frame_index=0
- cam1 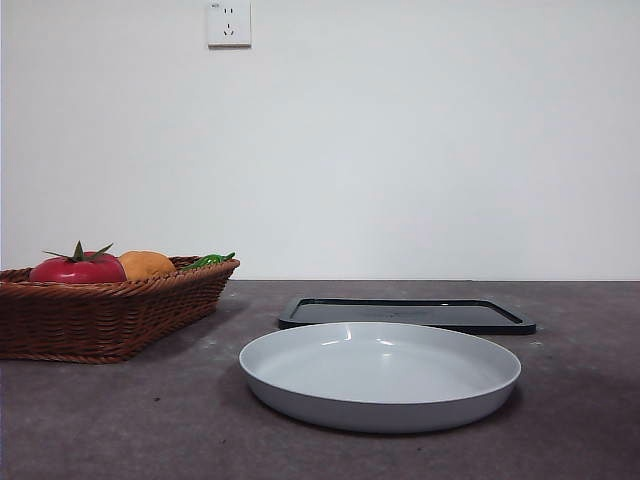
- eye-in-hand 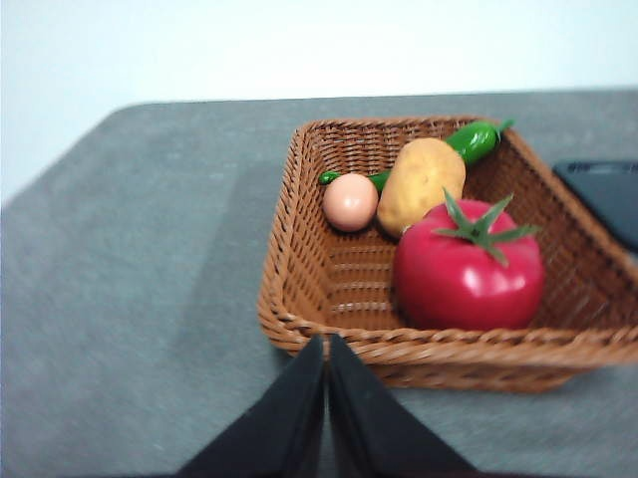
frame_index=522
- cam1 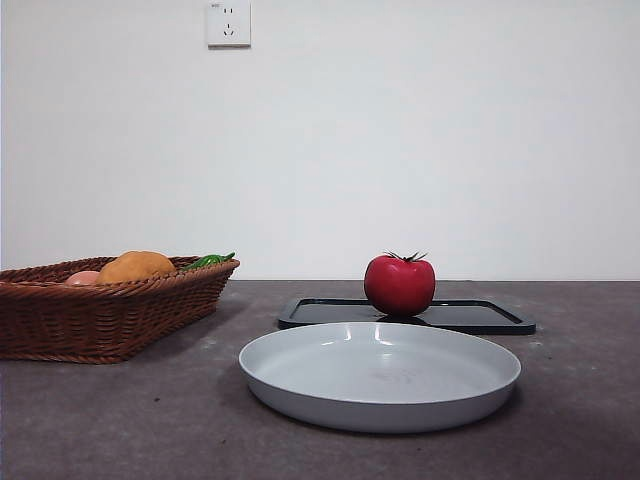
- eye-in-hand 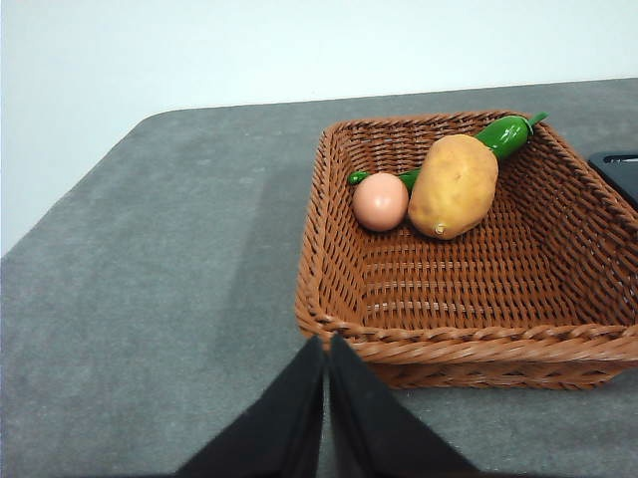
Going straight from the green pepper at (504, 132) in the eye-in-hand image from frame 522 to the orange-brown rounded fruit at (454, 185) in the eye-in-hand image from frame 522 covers 4.2 in.
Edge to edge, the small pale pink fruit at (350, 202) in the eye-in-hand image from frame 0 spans 1.6 in.
